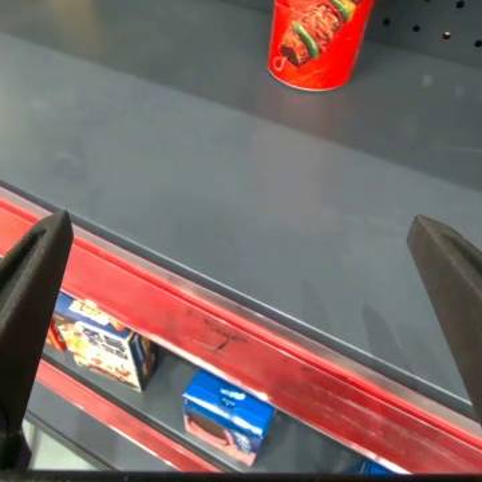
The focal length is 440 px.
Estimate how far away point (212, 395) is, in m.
0.472
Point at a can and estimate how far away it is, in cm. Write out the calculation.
Position in the image: (319, 26)
Opposite edges: (271, 45), (359, 45)
Apparent size = 359 − 271 = 88 px
Real size ≈ 6.9 cm
Distance from the camera = focal length × real size / apparent size = 440 × 6.9 / 88 = 34.5 cm
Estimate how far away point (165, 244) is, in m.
0.266
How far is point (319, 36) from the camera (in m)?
0.327
